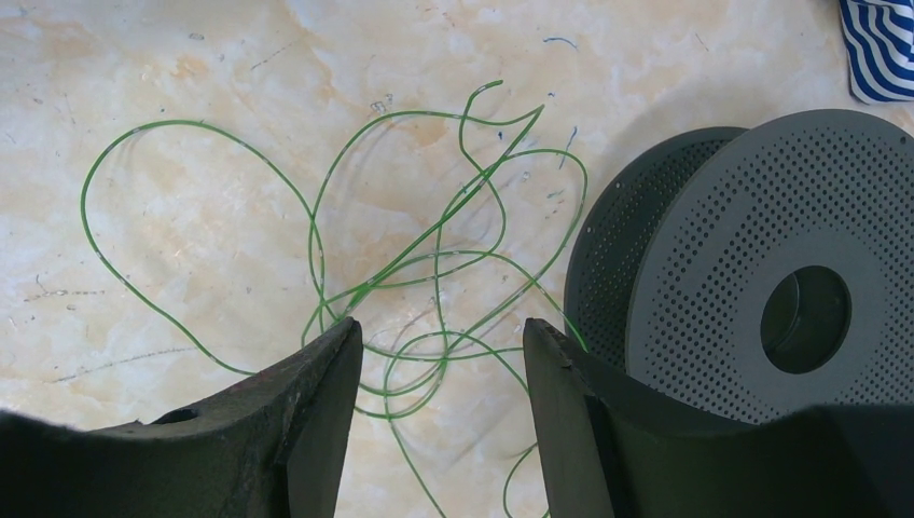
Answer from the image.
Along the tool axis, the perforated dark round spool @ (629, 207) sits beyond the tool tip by 11.4 cm.
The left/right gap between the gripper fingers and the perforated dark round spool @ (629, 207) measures 10.3 cm right.
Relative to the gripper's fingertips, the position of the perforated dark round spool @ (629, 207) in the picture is higher.
